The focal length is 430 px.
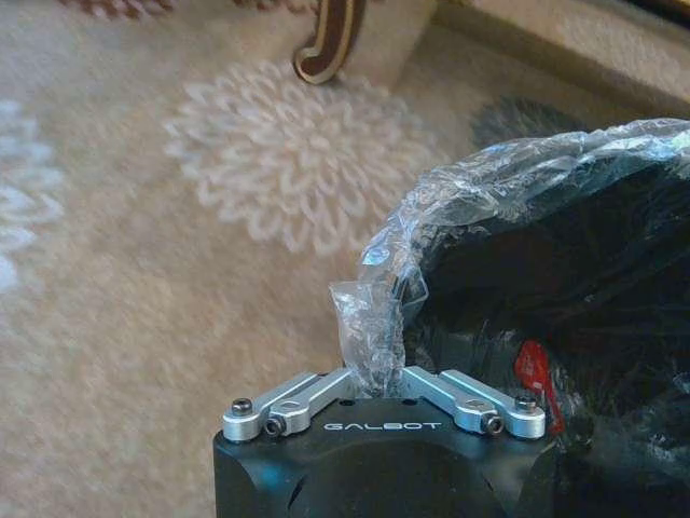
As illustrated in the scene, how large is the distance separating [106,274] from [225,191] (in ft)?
0.61

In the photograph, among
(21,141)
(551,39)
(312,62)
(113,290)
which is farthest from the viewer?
(551,39)

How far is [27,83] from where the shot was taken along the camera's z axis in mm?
596

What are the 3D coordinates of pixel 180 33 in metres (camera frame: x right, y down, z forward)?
(-0.302, -0.414, 0.749)

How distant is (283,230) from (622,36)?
136.6cm

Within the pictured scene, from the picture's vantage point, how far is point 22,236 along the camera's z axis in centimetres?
47.0

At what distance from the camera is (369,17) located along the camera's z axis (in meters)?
0.96

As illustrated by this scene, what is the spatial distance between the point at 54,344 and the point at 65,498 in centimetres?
14.3

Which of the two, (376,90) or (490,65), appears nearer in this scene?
(376,90)

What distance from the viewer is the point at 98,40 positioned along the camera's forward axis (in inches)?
26.99

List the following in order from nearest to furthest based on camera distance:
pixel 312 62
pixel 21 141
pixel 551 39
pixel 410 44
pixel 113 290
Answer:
pixel 113 290 < pixel 21 141 < pixel 312 62 < pixel 410 44 < pixel 551 39

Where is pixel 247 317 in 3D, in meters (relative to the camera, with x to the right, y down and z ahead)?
(-0.117, 0.059, 0.485)

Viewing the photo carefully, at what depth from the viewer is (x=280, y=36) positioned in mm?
826

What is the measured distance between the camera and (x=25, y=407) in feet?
1.26

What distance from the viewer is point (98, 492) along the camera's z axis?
0.36m

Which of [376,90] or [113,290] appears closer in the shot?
[113,290]

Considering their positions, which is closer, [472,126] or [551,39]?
[472,126]

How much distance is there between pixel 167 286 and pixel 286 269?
0.457 feet

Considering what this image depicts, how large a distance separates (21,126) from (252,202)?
0.32 metres

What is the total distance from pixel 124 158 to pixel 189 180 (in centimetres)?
9.1

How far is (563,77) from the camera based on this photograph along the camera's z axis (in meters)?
1.04

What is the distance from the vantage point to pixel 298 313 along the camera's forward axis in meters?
0.50

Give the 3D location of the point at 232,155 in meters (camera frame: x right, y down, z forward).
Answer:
(-0.171, -0.161, 0.618)
